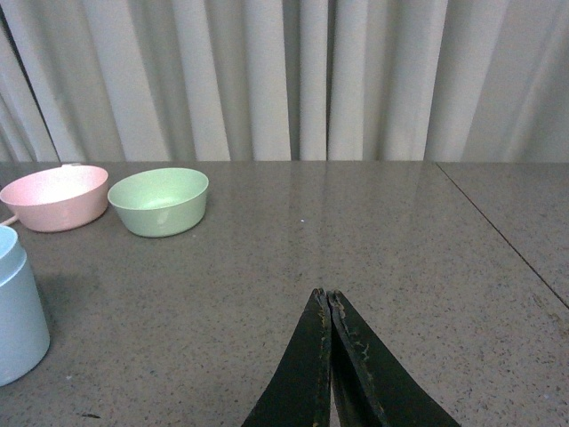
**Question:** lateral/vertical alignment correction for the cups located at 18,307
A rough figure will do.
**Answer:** left 7 in / down 4 in

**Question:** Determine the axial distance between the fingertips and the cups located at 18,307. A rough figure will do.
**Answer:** 4 in

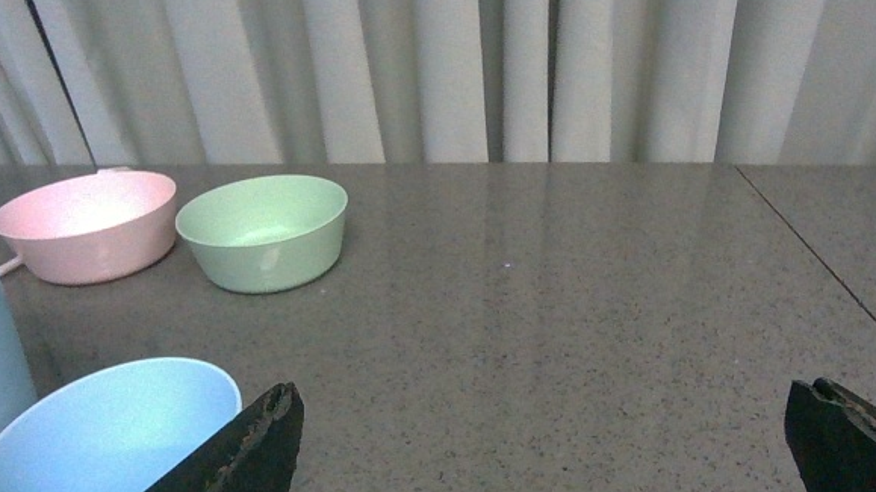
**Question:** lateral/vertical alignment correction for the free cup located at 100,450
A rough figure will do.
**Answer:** left 6 in / down 4 in

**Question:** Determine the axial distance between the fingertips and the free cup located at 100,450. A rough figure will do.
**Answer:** 3 in

